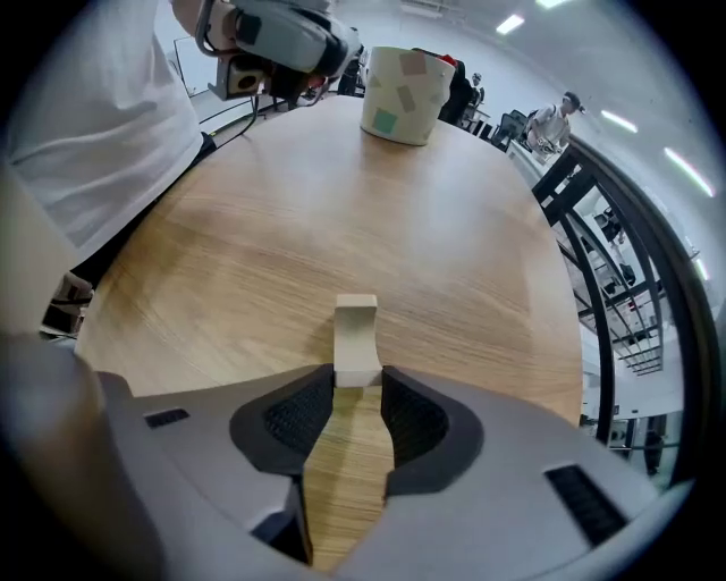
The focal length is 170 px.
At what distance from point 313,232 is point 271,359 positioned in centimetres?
13.0

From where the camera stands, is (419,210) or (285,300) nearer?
(285,300)

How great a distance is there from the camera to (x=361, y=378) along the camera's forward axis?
109 millimetres

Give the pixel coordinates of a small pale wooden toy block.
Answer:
(356, 328)

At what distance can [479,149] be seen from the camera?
428 millimetres

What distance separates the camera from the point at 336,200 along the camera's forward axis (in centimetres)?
20.2

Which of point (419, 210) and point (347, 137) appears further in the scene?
point (347, 137)

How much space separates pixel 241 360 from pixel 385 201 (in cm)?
23.6

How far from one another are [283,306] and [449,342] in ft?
0.51

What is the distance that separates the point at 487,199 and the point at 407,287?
28.3cm

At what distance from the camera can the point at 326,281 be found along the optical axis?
0.15 m

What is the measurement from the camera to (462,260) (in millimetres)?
188

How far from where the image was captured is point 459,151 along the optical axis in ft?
1.20

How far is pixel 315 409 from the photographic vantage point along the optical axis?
0.270ft

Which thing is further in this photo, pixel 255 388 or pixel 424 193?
pixel 424 193

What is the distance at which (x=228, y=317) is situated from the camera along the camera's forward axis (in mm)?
129

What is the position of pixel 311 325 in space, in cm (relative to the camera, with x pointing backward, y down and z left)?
(-13.7, 3.4, 4.0)

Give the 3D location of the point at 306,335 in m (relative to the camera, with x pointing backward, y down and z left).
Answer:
(-0.133, 0.041, 0.042)
